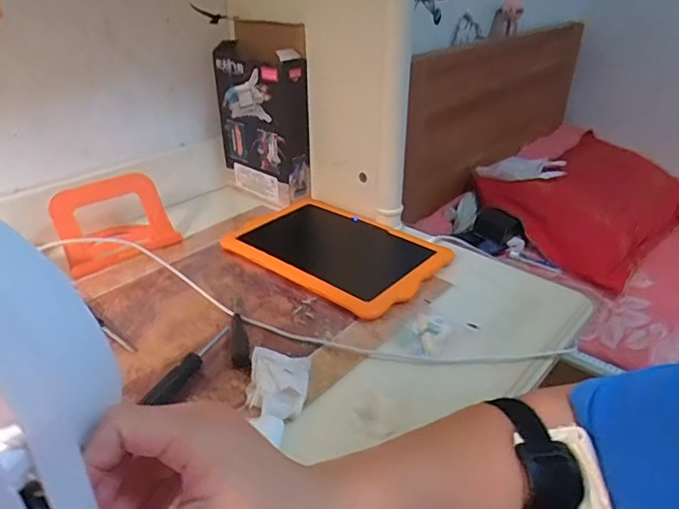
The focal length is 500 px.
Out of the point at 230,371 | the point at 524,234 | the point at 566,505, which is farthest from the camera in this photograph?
the point at 524,234

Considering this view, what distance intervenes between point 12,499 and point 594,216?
1492mm

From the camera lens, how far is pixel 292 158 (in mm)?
751

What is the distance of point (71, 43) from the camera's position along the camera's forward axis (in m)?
0.638

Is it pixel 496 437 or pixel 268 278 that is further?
pixel 268 278

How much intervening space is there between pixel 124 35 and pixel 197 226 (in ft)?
0.938

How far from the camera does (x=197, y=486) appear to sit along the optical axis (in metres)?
0.213

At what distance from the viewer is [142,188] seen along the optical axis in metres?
0.674

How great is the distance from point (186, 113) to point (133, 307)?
36.0cm

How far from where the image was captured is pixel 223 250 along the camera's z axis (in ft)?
2.208

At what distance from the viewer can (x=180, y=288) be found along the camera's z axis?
595mm

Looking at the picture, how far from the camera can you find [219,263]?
658 millimetres

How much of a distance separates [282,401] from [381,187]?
0.380 m

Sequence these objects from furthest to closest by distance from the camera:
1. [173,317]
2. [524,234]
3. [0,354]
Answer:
[524,234], [173,317], [0,354]

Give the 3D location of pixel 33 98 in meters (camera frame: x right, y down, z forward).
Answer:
(-0.379, -0.194, 0.625)

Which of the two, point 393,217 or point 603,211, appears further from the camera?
point 603,211

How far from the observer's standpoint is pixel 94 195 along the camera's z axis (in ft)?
2.112

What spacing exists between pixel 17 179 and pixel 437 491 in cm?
62.8

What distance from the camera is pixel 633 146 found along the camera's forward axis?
192.3cm

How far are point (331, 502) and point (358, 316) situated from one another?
316 millimetres

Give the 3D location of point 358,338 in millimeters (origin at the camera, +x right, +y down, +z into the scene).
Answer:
(20, 86, 516)

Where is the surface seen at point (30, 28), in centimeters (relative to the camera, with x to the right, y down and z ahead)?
(-36.5, -26.8, 59.7)

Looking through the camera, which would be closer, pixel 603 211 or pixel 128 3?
pixel 128 3
